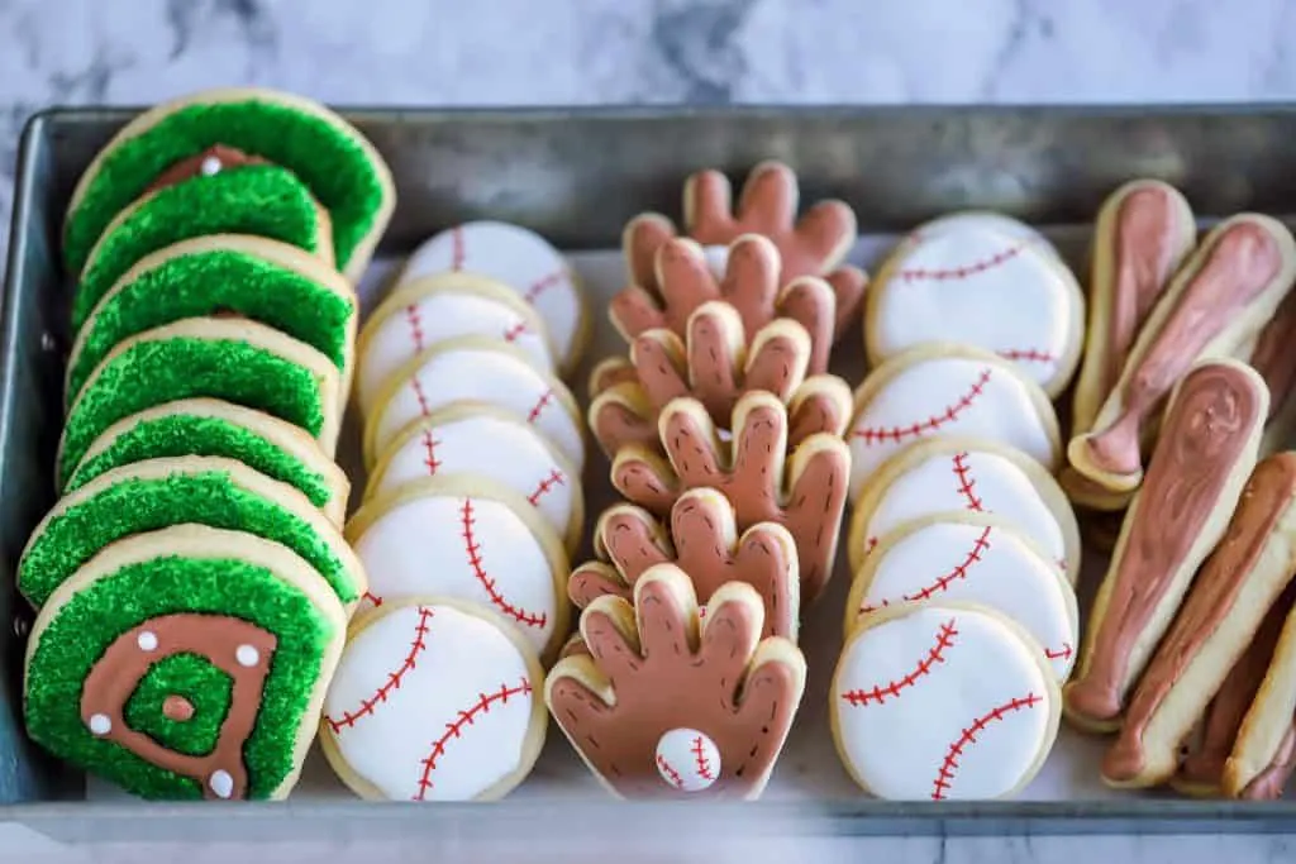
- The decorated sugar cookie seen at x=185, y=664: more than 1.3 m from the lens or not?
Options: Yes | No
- No
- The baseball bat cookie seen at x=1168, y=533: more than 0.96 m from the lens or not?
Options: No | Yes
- No
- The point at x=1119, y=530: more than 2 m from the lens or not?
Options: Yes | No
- No
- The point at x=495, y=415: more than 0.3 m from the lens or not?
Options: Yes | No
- Yes
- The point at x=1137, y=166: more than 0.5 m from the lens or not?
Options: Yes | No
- Yes
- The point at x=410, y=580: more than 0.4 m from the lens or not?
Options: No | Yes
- Yes
